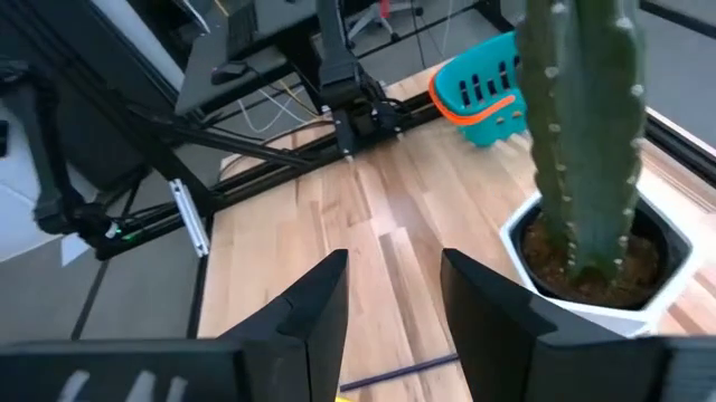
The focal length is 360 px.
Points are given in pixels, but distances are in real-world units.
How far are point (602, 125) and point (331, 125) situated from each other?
0.669 metres

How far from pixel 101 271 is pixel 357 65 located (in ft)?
8.128

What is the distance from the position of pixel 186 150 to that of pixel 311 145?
258mm

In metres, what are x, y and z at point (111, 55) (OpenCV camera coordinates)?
(-1.831, -1.061, 2.602)

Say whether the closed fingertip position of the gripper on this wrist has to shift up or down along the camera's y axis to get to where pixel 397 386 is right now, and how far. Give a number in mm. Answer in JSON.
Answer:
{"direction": "down", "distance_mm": 194}

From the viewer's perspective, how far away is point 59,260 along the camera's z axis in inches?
101.29

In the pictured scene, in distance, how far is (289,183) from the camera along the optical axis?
73.9cm

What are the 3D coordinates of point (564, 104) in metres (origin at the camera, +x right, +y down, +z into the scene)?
(0.101, -0.049, 0.183)

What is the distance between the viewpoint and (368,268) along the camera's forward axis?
536mm

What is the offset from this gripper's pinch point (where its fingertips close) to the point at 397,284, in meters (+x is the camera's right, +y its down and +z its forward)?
(0.036, 0.096, 0.393)

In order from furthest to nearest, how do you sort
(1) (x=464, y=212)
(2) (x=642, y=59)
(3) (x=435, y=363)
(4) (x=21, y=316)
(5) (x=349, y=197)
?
(4) (x=21, y=316), (5) (x=349, y=197), (1) (x=464, y=212), (3) (x=435, y=363), (2) (x=642, y=59)

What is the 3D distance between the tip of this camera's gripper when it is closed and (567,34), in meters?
0.138

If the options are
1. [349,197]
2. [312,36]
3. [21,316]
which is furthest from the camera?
[21,316]

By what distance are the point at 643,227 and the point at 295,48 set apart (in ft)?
3.091

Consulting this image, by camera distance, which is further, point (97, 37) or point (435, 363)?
point (97, 37)

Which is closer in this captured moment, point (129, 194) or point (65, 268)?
point (65, 268)

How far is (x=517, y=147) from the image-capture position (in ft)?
1.932

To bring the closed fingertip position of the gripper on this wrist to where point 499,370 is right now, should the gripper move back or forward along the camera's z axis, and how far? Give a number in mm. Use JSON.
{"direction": "back", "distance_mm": 38}

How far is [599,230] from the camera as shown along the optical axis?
0.258 meters

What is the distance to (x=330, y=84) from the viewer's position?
603mm

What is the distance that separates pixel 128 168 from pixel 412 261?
3.084 m

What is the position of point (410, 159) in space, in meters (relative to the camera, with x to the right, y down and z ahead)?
(0.083, -0.077, 0.660)

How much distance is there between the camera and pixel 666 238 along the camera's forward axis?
28.9 cm

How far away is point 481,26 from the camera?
2.500 m

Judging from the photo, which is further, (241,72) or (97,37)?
(97,37)

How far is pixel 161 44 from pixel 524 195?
3.297 metres

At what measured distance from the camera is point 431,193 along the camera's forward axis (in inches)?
23.22
